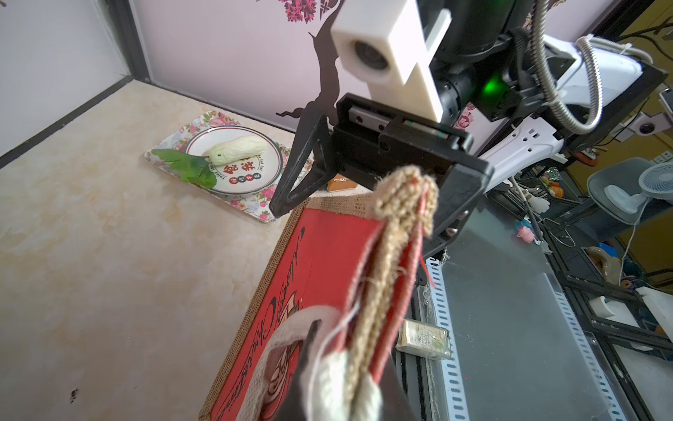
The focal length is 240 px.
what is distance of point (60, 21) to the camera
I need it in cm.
Somewhere near 46.6 cm.
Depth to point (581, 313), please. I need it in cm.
60.6 cm from the camera.
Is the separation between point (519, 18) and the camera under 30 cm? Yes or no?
Yes
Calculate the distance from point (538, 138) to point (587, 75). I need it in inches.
Looks like 5.5 in.
